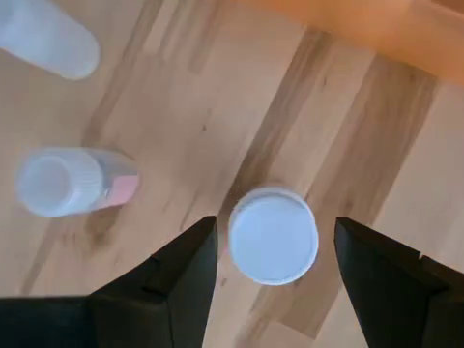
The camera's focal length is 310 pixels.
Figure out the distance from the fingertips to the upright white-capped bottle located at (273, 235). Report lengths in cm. 1.5
